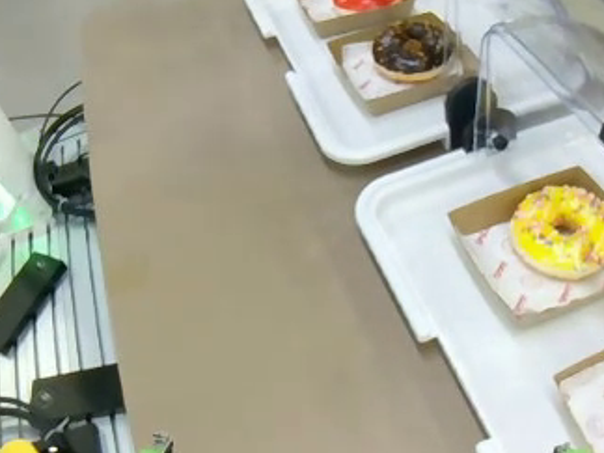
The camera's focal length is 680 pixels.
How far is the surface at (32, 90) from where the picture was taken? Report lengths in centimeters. about 246.2 cm
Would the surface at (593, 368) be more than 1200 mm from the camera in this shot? nope
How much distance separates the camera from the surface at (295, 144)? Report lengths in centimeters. about 73.9 cm
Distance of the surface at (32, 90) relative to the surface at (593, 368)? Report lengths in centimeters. about 244.0 cm
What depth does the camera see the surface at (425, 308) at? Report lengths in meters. about 0.543 m
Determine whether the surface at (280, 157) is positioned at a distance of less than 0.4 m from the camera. nope
